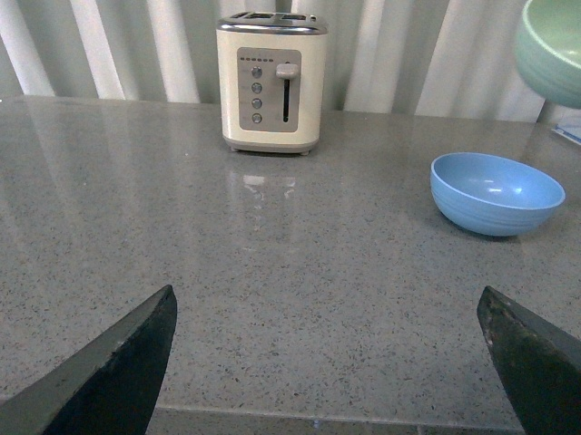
### Along the viewing direction, how far away is the point at column 62, row 213?
400 millimeters

### Depth of the point at column 72, row 242 minus depth of the point at column 199, row 347?
102 millimeters

### How far from the camera would you say the point at column 257, row 247 is?
358 millimeters

### Estimate the camera's range to the point at column 442, row 256.
356 millimeters

### Depth reading at the point at column 24, row 215?
396 millimeters

